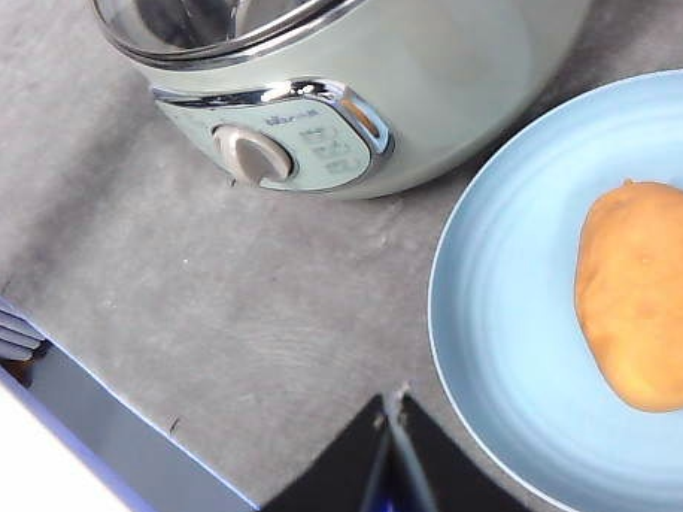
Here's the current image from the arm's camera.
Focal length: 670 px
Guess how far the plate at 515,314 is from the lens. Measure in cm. 31.1 cm.
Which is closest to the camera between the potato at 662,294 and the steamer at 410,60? The potato.
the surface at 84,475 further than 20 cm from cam Yes.
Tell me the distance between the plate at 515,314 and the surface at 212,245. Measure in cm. 21.1 cm.
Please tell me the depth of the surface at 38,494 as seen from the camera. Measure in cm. 42.1 cm.
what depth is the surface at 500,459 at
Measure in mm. 269 mm.
